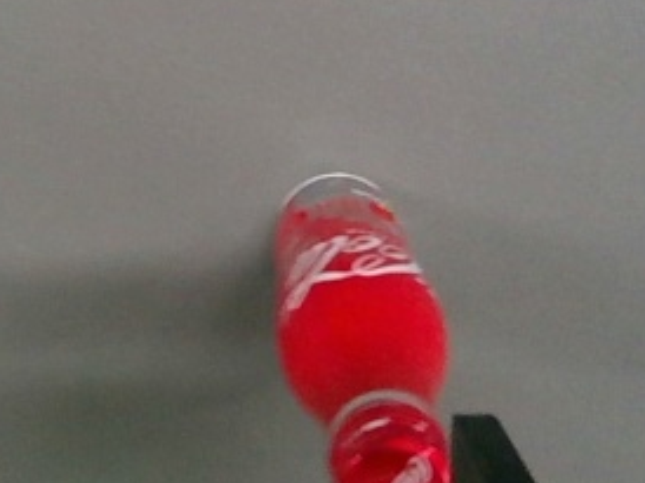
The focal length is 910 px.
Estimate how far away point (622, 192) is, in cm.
37.2
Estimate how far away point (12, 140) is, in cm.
37.1
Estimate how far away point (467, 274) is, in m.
0.38
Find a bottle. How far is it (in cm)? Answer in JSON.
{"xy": [363, 338], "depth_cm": 23.3}
